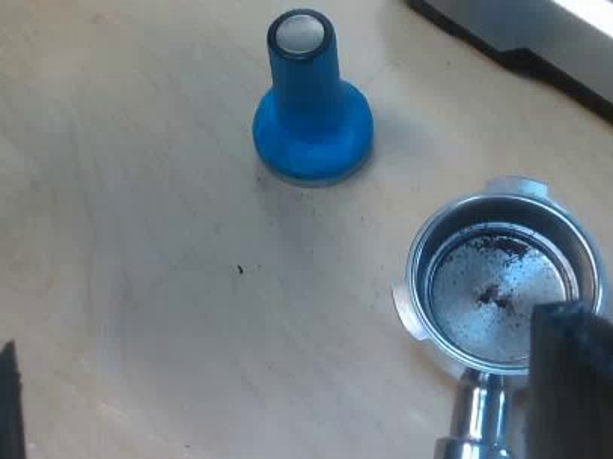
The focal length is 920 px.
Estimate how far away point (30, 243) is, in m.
0.385
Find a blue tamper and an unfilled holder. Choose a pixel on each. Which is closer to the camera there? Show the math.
Blue tamper: at (311, 116), depth ~ 35.9 cm
Unfilled holder: at (505, 289), depth ~ 30.2 cm
Depths: 30.2 < 35.9
Closer: unfilled holder
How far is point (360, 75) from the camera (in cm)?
40.8
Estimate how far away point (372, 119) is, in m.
0.385
